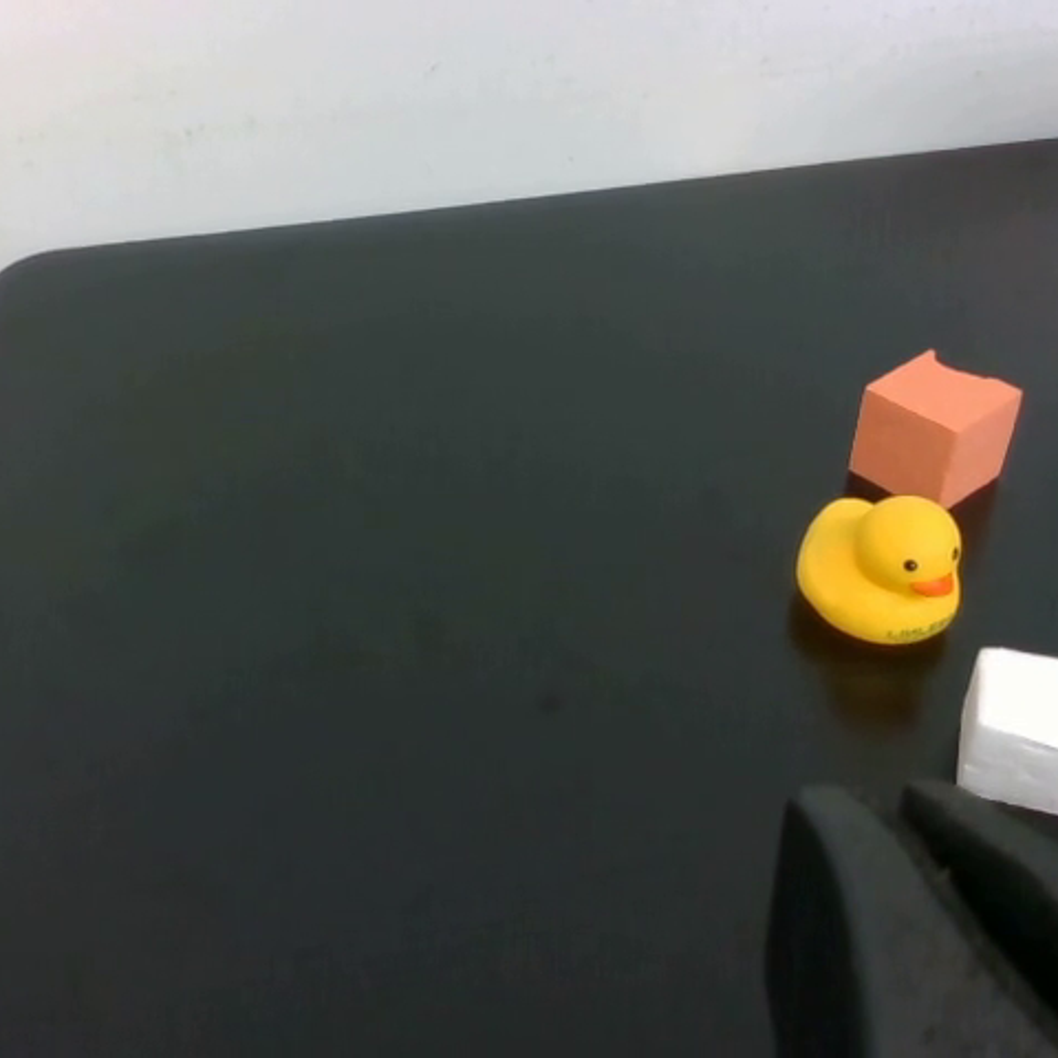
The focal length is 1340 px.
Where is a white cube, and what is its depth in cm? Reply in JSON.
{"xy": [1015, 730], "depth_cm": 37.3}
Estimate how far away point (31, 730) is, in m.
0.434
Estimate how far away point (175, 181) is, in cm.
69.8
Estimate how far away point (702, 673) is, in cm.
43.3
